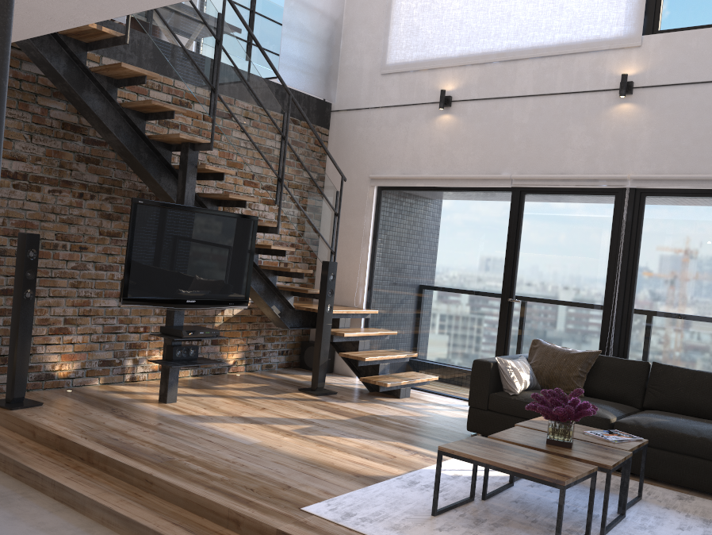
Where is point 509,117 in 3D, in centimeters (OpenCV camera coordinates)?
(142, -138, 656)

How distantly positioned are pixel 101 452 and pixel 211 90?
8.94 ft

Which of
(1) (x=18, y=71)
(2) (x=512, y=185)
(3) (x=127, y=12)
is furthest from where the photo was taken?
(2) (x=512, y=185)

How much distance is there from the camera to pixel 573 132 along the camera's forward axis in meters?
6.18

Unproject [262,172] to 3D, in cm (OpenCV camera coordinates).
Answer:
(-76, -77, 575)

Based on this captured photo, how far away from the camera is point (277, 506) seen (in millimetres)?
3399

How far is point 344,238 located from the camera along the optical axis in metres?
7.65

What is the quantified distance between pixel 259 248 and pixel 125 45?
6.64 ft

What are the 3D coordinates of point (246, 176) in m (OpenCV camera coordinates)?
(-1.07, -0.89, 6.93)

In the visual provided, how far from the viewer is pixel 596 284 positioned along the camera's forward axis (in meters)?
6.07

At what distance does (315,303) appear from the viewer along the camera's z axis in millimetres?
7494

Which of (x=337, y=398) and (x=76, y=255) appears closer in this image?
(x=76, y=255)

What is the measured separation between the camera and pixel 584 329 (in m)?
6.11

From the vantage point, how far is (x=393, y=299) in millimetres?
7302

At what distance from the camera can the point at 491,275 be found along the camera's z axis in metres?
6.65

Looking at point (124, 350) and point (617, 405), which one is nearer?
point (617, 405)

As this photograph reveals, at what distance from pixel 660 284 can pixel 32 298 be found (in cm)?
482

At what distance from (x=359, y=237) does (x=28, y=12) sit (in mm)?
4636

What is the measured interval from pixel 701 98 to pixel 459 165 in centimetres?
215

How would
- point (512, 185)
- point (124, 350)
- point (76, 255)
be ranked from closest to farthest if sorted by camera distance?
point (76, 255), point (124, 350), point (512, 185)

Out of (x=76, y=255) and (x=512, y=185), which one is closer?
(x=76, y=255)

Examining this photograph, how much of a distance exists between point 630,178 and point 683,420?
2083mm

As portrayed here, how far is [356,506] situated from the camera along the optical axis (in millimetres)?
3483
